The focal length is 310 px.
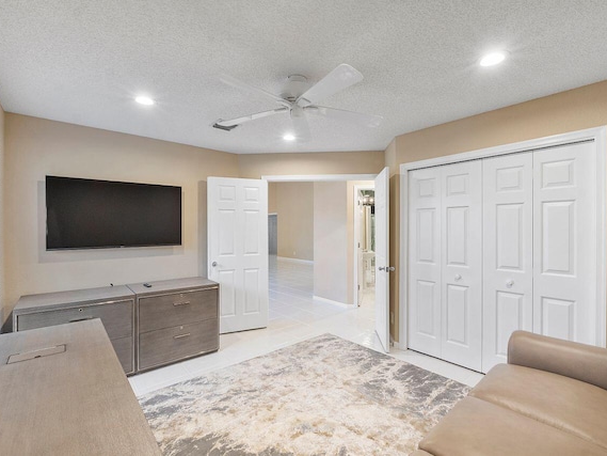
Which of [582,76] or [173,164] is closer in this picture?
[582,76]

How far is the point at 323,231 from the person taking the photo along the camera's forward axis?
18.6ft

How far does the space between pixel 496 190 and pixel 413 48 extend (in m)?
1.64

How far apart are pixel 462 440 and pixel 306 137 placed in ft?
6.86

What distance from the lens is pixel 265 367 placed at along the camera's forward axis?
3.03 m

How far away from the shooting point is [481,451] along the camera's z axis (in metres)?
1.19

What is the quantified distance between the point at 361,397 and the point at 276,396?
680 mm

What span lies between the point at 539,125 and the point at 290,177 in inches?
111

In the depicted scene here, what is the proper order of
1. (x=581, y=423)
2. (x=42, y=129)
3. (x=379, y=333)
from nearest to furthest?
(x=581, y=423) < (x=42, y=129) < (x=379, y=333)

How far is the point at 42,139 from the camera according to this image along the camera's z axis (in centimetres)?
299

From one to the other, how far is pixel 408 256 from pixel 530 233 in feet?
3.84

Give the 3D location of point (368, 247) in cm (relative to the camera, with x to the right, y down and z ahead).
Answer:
(142, 42, 671)

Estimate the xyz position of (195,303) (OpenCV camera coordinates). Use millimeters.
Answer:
(-1154, 815, 3351)

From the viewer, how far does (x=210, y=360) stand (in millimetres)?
3252

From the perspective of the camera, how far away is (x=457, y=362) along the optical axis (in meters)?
3.06

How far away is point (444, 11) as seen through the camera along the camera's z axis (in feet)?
4.79

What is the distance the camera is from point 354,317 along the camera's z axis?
4727mm

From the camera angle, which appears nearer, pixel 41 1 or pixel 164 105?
pixel 41 1

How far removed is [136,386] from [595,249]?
385 centimetres

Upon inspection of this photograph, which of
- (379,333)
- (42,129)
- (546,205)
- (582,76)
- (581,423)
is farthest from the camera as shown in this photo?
(379,333)

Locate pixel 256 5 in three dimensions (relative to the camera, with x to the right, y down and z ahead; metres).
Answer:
(-0.22, -1.03, 1.44)

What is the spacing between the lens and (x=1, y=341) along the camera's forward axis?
1.66 meters

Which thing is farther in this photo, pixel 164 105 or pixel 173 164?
pixel 173 164
